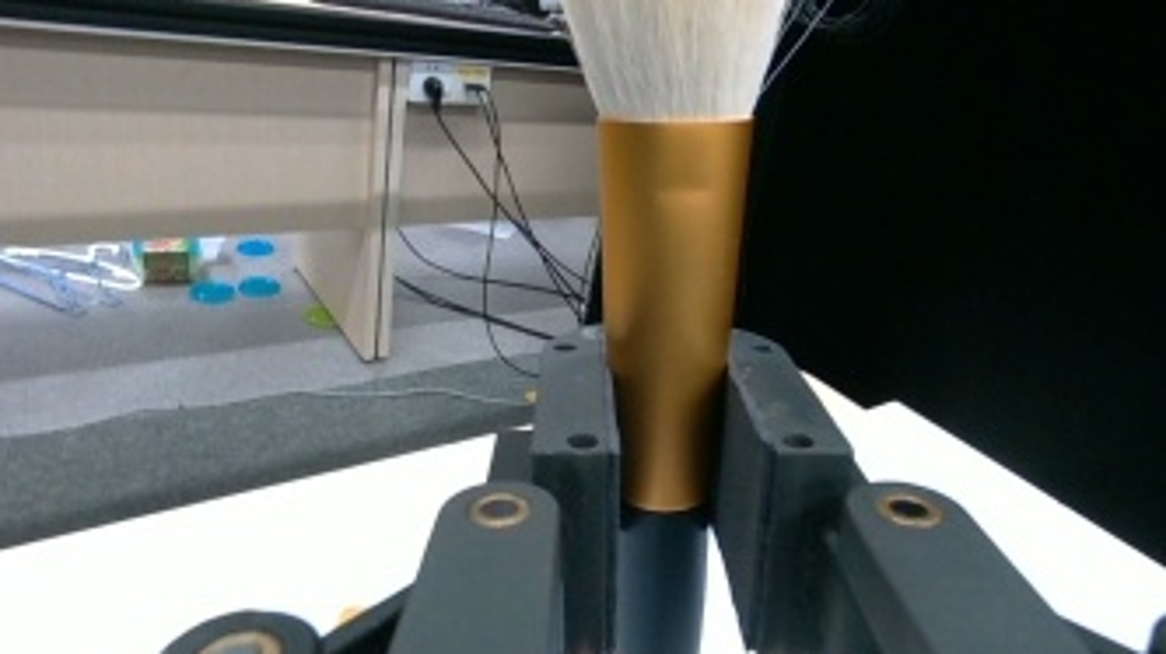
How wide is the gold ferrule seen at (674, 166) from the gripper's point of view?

about 0.6 in

